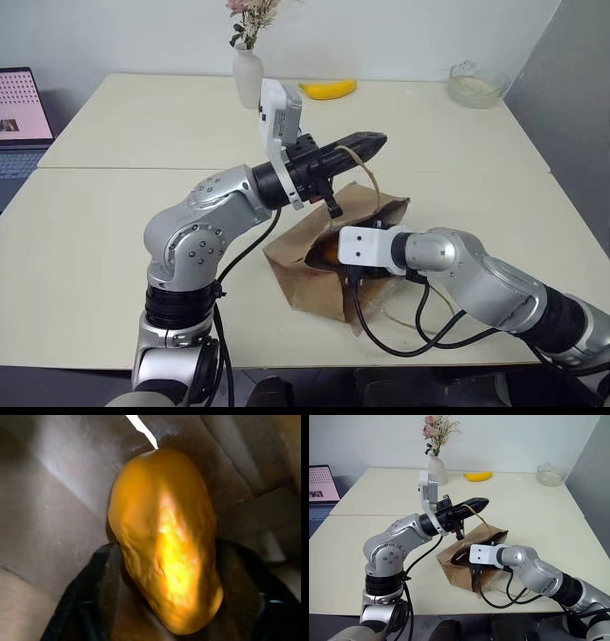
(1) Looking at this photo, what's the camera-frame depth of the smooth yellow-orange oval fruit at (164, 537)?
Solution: Approximately 7.2 centimetres
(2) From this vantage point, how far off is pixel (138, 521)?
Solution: Approximately 7.7 centimetres
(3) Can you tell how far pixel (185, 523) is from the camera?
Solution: Approximately 7.3 centimetres
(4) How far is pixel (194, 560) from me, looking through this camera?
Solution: Approximately 7.5 centimetres
